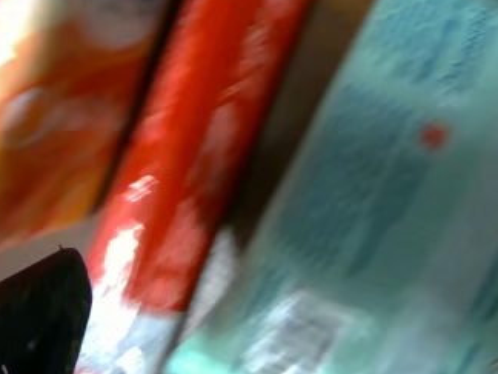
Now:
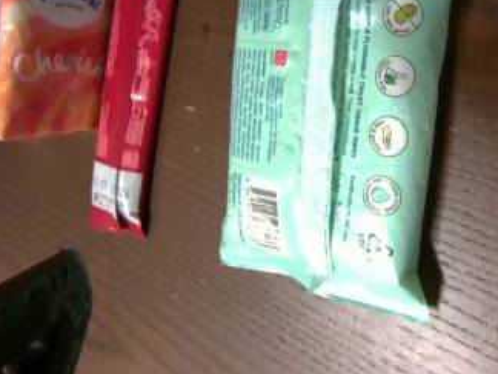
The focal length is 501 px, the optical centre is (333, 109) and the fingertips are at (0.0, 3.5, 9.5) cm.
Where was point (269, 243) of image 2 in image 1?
out of view
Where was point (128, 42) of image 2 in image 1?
[203, 88]
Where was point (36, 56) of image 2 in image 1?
[50, 97]
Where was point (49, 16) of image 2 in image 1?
[92, 23]
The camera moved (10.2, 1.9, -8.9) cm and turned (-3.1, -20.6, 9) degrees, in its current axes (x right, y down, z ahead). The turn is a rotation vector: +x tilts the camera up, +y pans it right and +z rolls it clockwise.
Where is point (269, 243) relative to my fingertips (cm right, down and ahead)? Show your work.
Same point in image 1: out of view, so can't triangulate
Depth by eye ≈ 18.0 cm
Right of the camera = (x − centre x) × depth ÷ focal length = (269 − 333) × 18.0 ÷ 501 = -2.3 cm
Down from the camera = (y − centre y) × depth ÷ focal length = (243 − 109) × 18.0 ÷ 501 = 4.8 cm
From the fingertips = (right, down, depth) − fingertips = (-2.3, 4.8, 18.0) − (0.0, 3.5, 9.5) = (-2.3, 1.3, 8.5) cm
Is that point where the fingertips would close? no
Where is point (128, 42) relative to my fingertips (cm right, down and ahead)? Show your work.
Same point in image 1: (203, 88)
Lens distortion: small
Corrected for the turn = (203, 88) rotated by (3.1, 20.6, -9) degrees = (382, 68)
Shift in x = 382 − 128 = 254 px
Pixels from centre = 382 − 333 = 49 px
Depth = (focal length × move right − pixels from centre × move ahead) ÷ shift = (501 × 10.2 − 49 × (-8.9)) ÷ 254 = (5110.2 − (-436.1)) ÷ 254 = 5546.3 ÷ 254 = 21.8 cm
Right of the camera = (x − centre x) × depth ÷ focal length = (128 − 333) × 21.8 ÷ 501 = -8.9 cm
Down from the camera = (y − centre y) × depth ÷ focal length = (42 − 109) × 21.8 ÷ 501 = -2.9 cm
From the fingertips = (right, down, depth) − fingertips = (-8.9, -2.9, 21.8) − (0.0, 3.5, 9.5) = (-8.9, -6.4, 12.3) cm
Is that point where the fingertips would close? no
